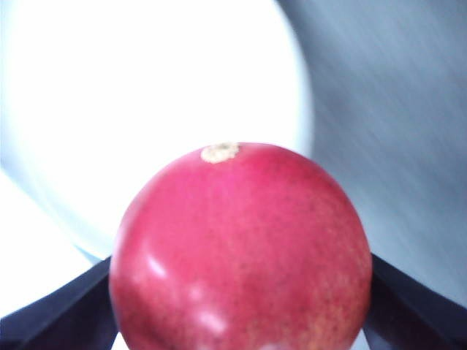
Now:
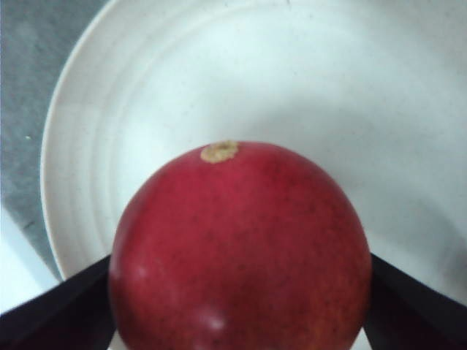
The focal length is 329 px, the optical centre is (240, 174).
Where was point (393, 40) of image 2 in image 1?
out of view
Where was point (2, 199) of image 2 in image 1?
out of view
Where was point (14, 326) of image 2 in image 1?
on the gripper
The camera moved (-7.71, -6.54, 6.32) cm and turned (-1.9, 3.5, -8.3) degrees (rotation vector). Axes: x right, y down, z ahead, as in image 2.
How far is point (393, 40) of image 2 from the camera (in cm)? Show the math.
In image 1: out of view, so can't triangulate
Estimated depth ≈ 12.7 cm
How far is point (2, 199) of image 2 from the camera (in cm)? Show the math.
In image 1: out of view, so can't triangulate
Estimated depth ≈ 18.8 cm
